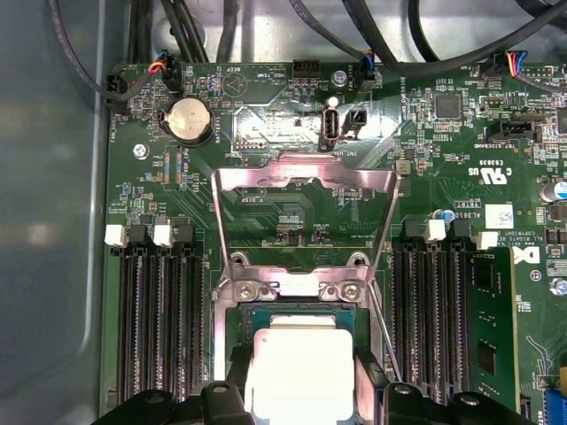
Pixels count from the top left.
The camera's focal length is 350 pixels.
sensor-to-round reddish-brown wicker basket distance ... Round reddish-brown wicker basket not visible
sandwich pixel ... No sandwich visible
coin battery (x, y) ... (187, 119)
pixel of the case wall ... (54, 221)
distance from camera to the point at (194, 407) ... 0.100 metres
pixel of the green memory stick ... (491, 328)
